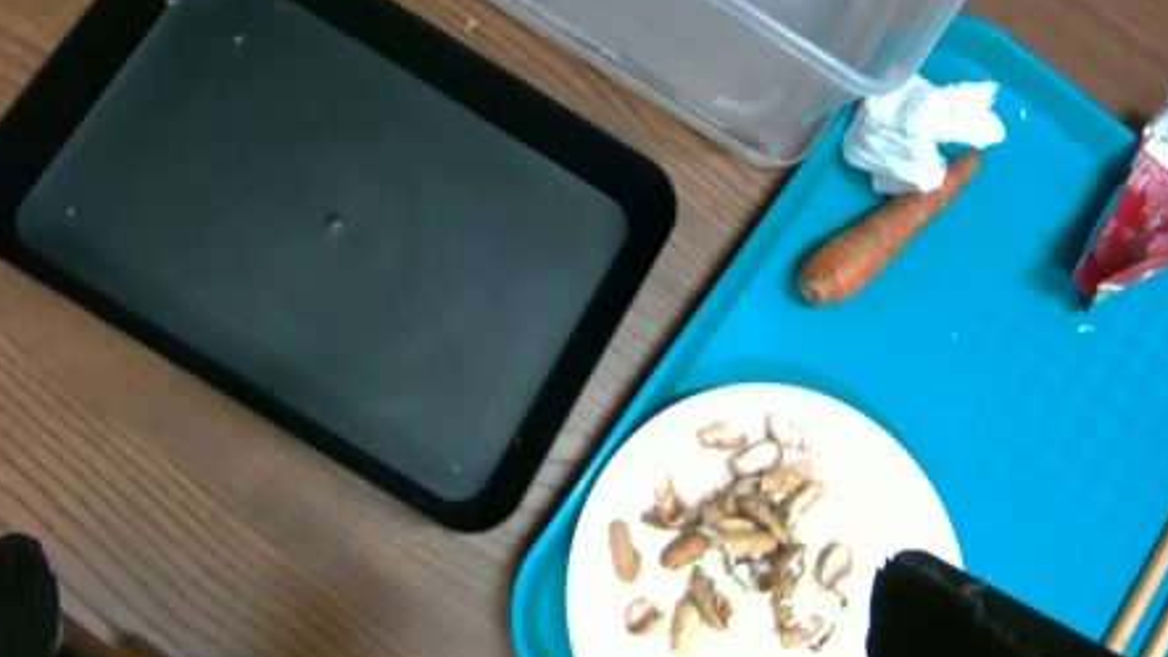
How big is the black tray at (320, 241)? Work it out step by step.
Physical size ≈ 27.7 cm
Opposite edges: (60, 45), (591, 370)
Size in the image = √((591 − 60)² + (370 − 45)²) = 623 px
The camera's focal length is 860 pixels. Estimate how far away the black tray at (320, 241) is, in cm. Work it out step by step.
Depth = focal length × physical size / size in the image = 860 × 27.7 / 623 = 38.2 cm
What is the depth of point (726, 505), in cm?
39.0
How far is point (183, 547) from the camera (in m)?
0.37
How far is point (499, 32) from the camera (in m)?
0.43
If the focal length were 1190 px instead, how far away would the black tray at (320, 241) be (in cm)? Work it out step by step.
Depth = focal length × physical size / size in the image = 1190 × 27.7 / 623 = 52.9 cm
